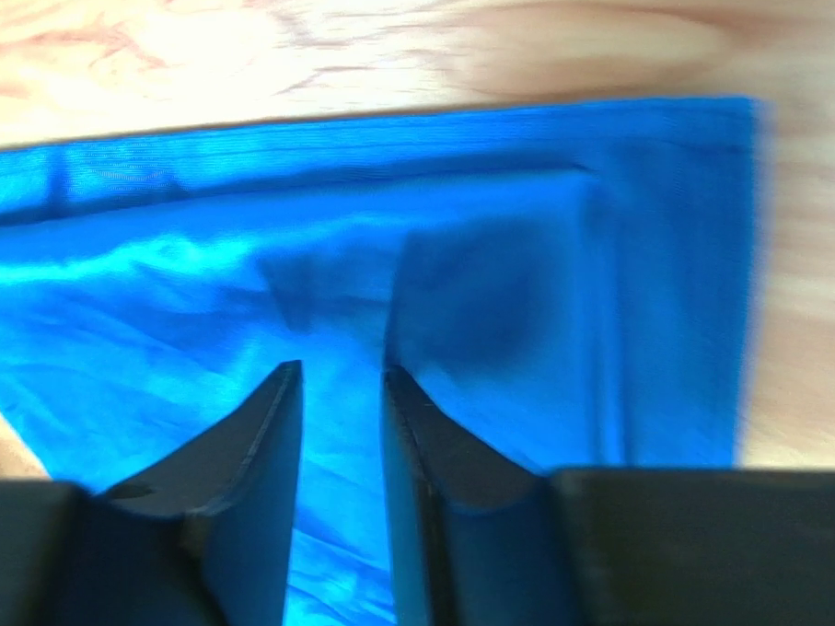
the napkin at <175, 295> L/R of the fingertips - left
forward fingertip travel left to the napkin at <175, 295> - 2.6 cm
